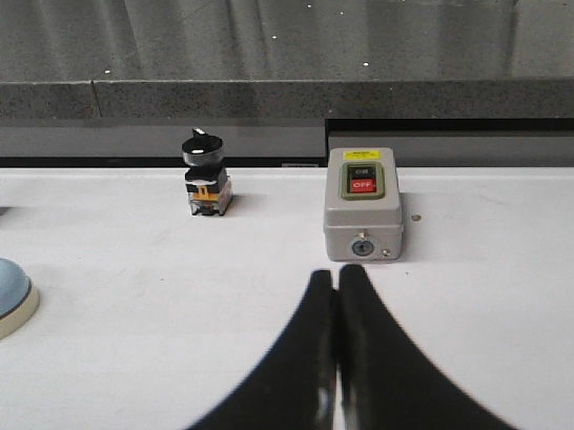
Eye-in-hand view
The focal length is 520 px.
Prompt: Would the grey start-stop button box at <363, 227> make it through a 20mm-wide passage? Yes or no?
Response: No.

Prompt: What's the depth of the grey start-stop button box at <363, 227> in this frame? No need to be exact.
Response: 15in.

